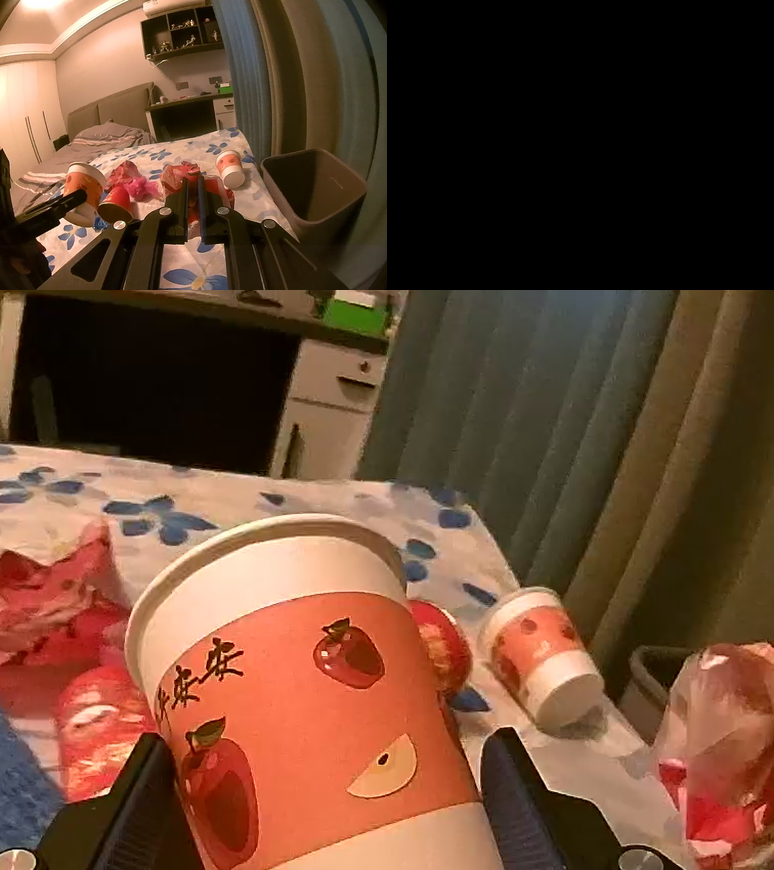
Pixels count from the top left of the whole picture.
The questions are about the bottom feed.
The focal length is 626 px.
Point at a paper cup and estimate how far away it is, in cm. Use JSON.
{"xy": [327, 748], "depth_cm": 9.6}
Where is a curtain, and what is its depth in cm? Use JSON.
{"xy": [644, 296], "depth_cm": 59.1}
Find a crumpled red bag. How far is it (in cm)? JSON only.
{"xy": [10, 608], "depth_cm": 28.9}
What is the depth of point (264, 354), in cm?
145.6
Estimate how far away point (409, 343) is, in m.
1.304
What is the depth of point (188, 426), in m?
1.583
